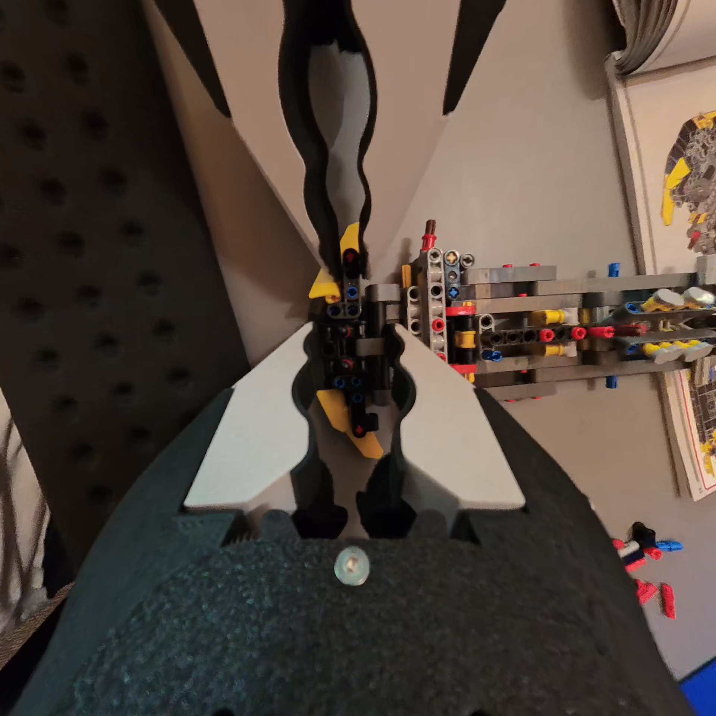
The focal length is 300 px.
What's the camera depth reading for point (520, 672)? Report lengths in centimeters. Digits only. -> 3.9
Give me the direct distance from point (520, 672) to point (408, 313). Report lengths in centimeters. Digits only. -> 12.4
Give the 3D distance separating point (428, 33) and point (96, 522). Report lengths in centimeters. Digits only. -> 21.2
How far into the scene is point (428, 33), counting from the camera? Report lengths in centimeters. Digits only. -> 7.1
